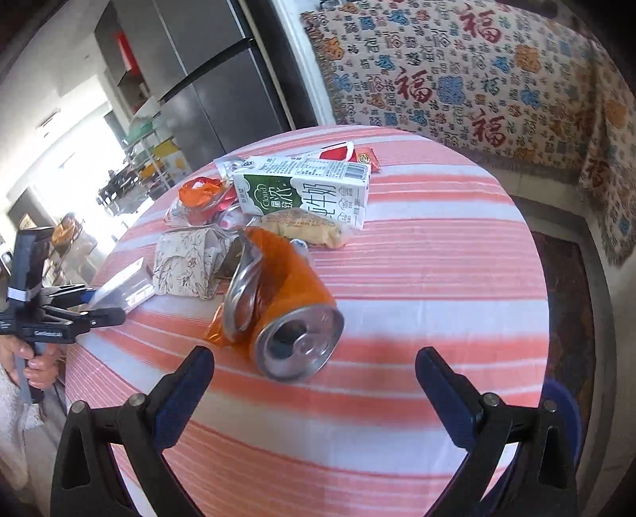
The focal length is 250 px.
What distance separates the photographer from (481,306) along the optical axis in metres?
0.12

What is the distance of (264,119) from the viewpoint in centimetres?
79.7

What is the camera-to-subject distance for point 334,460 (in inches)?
3.72

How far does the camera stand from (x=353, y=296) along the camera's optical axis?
0.16m

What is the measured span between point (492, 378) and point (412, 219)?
135mm

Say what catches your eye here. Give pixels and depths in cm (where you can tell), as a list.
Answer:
- orange crushed can [286, 314]
- blue trash basket [571, 419]
- floral paper box [187, 263]: 18.9 cm
- counter [477, 72]
- snack bag [302, 231]: 18.9 cm
- fridge [223, 96]: 76.2 cm

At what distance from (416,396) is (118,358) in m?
0.27

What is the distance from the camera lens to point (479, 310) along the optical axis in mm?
122

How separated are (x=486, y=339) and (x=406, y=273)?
0.229ft

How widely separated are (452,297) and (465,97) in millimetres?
672

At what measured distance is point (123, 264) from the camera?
308 mm

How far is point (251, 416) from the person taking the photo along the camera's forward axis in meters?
0.12

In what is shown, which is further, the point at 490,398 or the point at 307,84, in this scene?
the point at 307,84

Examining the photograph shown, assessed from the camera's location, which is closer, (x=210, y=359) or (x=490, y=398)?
(x=490, y=398)

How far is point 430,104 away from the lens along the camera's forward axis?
0.53 metres

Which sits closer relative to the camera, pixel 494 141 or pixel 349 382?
pixel 349 382

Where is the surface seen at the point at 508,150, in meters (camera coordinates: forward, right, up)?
(0.485, 0.577, 0.358)

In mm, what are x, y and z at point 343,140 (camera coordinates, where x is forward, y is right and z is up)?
(337, 43, 201)
